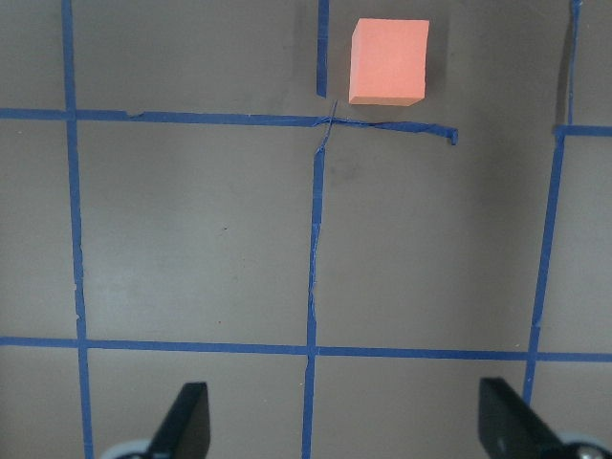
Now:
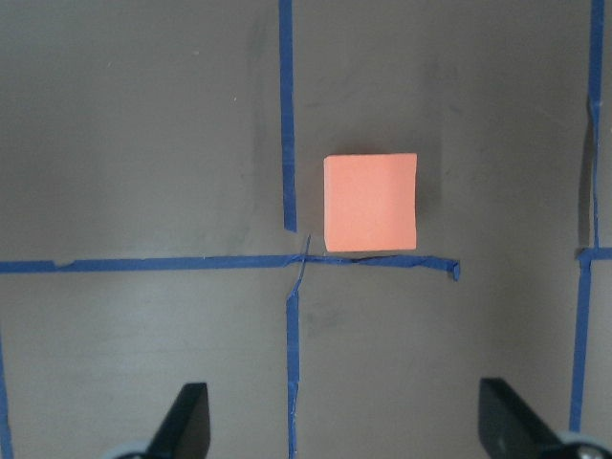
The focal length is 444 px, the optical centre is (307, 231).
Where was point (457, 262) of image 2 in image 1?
[456, 130]
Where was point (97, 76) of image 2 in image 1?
out of view
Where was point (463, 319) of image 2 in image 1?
[457, 179]
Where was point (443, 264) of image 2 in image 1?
[444, 131]
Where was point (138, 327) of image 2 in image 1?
[192, 171]
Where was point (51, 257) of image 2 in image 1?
[124, 108]
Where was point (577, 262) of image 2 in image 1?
[553, 136]
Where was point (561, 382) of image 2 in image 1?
[534, 238]
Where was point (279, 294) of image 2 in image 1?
[309, 149]
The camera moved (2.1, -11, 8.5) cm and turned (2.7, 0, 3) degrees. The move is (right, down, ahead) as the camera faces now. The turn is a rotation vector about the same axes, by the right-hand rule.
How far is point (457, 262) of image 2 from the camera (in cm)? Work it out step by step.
In image 1: (456, 130)
Lens distortion: small
Corrected for the turn = (456, 130) rotated by (-2.7, 0, -3) degrees = (450, 144)
Parallax in y = 144 - 262 = -118 px
Pixels from centre = 144 - 231 = -87 px
Depth = (focal length * move down - pixels from centre * move ahead) / parallax = (444 * (-11) - (-87) * 8.5) / (-118) = (-4884 - (-739.5)) / (-118) = -4144.5 / (-118) = 35.1 cm
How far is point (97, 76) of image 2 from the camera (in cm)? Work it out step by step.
In image 1: out of view, so can't triangulate
Depth: about 33.4 cm
